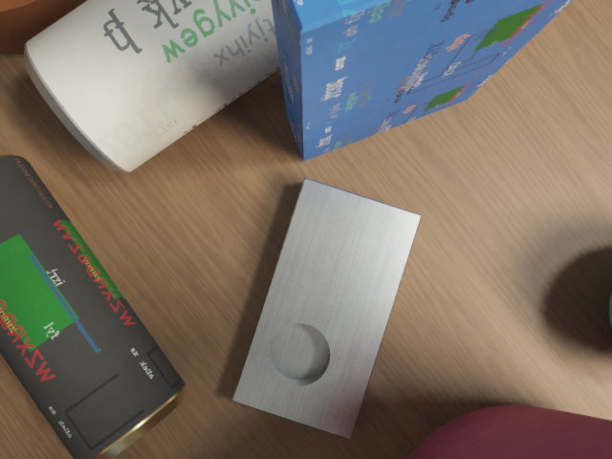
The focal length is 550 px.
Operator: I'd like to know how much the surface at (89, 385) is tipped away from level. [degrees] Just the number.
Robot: 11
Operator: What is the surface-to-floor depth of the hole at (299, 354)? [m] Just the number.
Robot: 0.013
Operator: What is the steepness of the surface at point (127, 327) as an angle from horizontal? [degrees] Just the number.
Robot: 70
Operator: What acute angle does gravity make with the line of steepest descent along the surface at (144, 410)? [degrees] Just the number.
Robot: 54
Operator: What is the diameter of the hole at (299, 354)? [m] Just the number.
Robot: 0.028
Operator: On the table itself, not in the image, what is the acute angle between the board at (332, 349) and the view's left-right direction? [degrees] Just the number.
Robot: 72
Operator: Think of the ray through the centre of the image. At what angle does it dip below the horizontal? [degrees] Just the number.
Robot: 88
